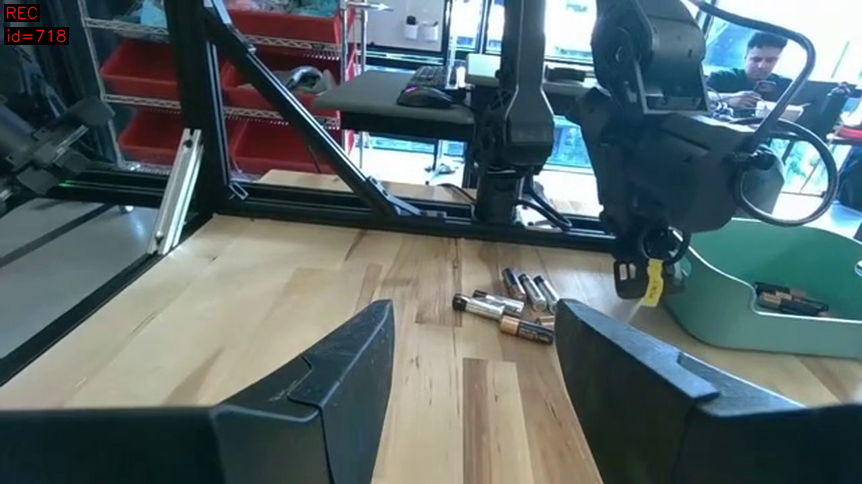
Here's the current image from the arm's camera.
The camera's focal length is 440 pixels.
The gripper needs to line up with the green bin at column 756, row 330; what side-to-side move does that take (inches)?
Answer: 10.6 to the right
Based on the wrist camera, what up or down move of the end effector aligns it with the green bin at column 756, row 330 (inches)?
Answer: 6.0 down
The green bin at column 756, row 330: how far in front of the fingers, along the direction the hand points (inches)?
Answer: 9.3
